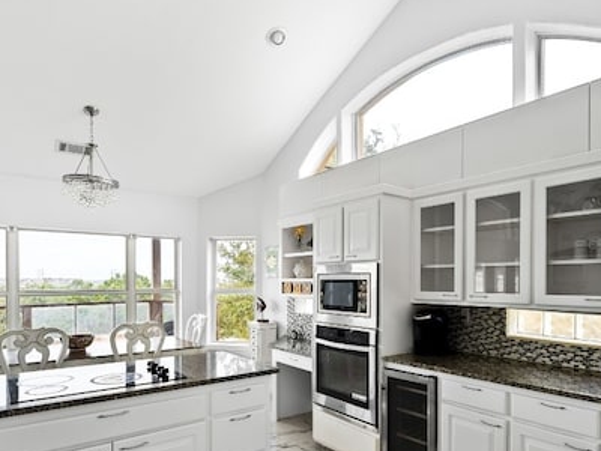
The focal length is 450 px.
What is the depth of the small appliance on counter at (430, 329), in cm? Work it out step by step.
Endpoints: (430, 308), (430, 355)
True size ~ 34.5 cm
Size in pixels = 355 - 308 = 47 px
Depth = focal length * true size / size in pixels = 450 * 34.5 / 47 = 330.3 cm
